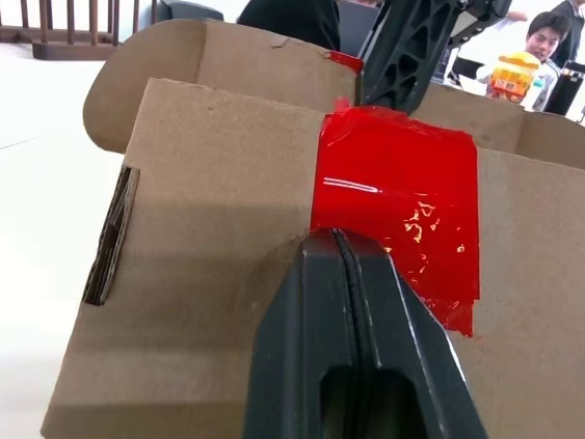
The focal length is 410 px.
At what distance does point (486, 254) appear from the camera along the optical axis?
10.4 centimetres

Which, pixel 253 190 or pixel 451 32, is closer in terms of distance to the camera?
pixel 253 190

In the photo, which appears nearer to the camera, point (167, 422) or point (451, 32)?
point (167, 422)

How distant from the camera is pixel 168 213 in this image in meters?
0.098

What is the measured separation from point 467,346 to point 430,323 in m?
0.038

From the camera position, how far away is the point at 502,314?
0.326 ft

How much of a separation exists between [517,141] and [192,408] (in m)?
0.188

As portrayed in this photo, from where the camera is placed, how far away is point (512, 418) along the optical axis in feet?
0.300

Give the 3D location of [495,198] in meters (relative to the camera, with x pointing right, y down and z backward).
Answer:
(0.055, -0.006, -0.109)

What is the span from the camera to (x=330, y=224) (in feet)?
0.331

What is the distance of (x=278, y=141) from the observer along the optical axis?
10.6cm

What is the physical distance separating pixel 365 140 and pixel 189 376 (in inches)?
2.84

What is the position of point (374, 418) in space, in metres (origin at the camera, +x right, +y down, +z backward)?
(0.012, 0.030, -0.060)

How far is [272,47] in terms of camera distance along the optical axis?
16.9 centimetres

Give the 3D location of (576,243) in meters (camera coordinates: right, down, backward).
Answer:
(0.079, 0.007, -0.109)

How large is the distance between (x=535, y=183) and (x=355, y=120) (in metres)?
0.054

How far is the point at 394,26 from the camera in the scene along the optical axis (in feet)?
0.520

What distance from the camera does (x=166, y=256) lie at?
94mm

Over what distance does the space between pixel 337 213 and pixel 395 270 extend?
3.2cm

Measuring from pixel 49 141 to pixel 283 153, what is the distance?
0.946ft

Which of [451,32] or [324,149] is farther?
[451,32]
